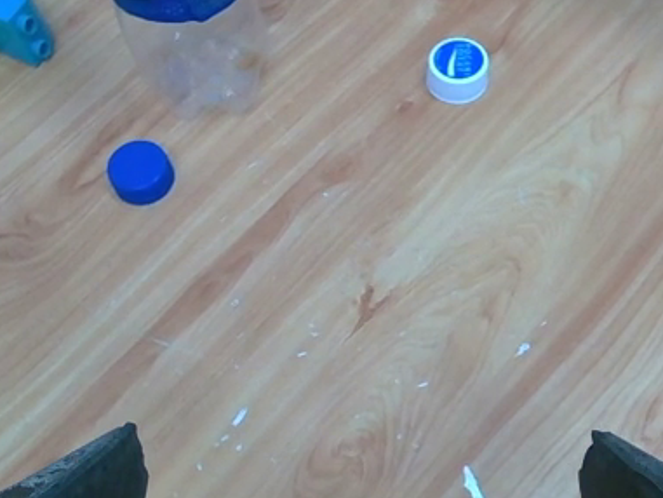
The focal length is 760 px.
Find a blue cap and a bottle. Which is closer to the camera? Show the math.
Blue cap: pixel (138, 168), depth ≈ 35.5 cm
Bottle: pixel (190, 16), depth ≈ 31.7 cm
Depths: 31.7 < 35.5
Answer: bottle
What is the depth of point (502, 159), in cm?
36.3
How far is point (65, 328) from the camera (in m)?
0.34
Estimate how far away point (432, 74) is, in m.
0.37
